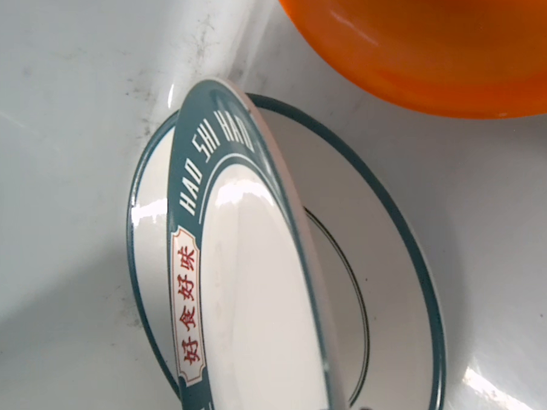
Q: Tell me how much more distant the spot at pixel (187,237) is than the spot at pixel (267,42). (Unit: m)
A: 0.027
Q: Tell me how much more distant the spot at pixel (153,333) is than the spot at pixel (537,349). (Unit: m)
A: 0.129
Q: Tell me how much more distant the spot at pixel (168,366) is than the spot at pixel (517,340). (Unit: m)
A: 0.127
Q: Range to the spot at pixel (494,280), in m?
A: 0.127
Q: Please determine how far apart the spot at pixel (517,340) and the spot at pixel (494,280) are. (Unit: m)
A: 0.020
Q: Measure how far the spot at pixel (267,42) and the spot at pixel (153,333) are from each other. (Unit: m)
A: 0.169
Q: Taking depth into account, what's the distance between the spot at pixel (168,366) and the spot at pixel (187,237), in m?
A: 0.096
